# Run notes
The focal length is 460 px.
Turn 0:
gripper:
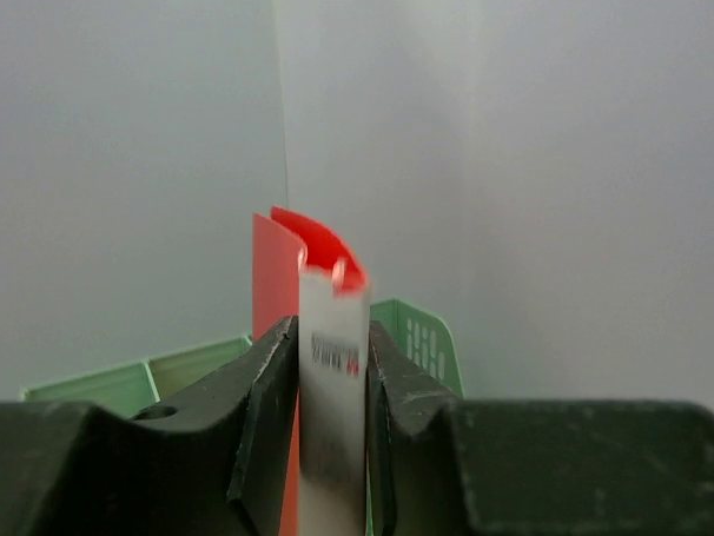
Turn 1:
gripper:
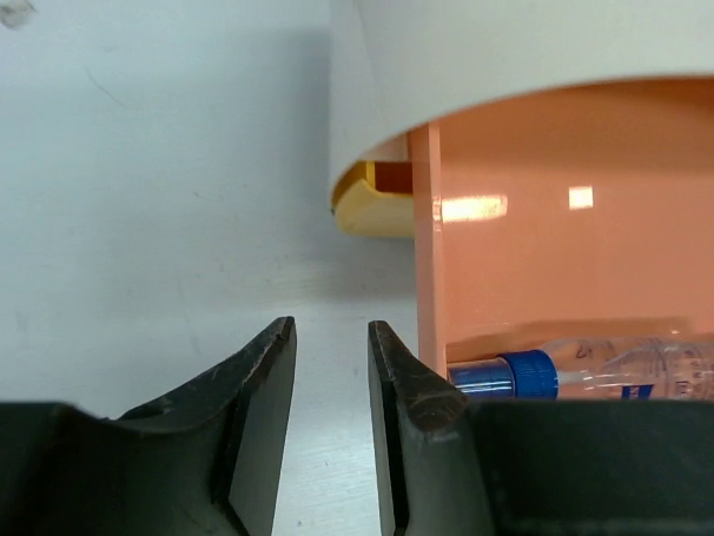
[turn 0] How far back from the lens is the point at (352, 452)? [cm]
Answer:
The camera is 10.9 centimetres from the point at (352, 452).
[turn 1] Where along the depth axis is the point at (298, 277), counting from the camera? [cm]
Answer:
35.5 centimetres.
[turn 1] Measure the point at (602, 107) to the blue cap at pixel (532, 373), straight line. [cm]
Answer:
Best guess: 12.1 centimetres.
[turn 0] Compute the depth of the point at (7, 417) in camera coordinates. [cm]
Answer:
3.3 centimetres, roughly.
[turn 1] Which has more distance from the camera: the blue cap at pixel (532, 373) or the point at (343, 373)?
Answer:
The point at (343, 373) is further away.
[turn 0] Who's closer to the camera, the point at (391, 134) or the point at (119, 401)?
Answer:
Looks like the point at (119, 401).
